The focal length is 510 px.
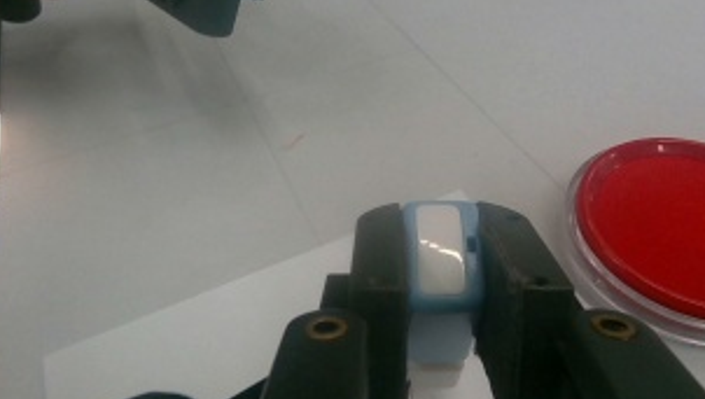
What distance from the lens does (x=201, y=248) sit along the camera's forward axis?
184 mm

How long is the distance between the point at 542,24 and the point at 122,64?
0.222 m

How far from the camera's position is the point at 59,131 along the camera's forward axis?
23.9 centimetres

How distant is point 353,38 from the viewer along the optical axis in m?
0.274

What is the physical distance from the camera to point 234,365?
152 millimetres

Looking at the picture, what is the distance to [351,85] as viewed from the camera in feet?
0.802

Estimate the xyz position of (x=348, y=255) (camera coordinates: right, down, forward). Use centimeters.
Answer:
(-0.1, 1.9, 17.5)

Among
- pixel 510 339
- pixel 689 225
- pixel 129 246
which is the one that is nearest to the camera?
pixel 510 339

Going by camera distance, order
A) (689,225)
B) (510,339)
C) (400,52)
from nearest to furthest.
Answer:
(510,339) < (689,225) < (400,52)

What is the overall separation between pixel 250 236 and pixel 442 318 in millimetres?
111

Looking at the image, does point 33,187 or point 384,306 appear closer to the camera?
point 384,306

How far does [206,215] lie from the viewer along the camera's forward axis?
19.5cm

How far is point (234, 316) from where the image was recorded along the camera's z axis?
16.4 centimetres

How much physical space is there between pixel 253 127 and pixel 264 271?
0.080 meters

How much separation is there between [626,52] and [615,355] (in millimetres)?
230

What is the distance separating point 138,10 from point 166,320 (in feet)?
0.719

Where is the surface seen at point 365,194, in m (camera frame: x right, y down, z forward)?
(0.005, -0.002, 0.195)

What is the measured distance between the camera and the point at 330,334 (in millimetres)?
69

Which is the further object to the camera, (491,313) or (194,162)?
(194,162)

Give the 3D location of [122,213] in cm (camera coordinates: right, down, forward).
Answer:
(-8.7, 0.6, 20.0)

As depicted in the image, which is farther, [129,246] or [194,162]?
[194,162]

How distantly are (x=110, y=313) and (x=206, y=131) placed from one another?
91 millimetres

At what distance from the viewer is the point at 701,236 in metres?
0.151
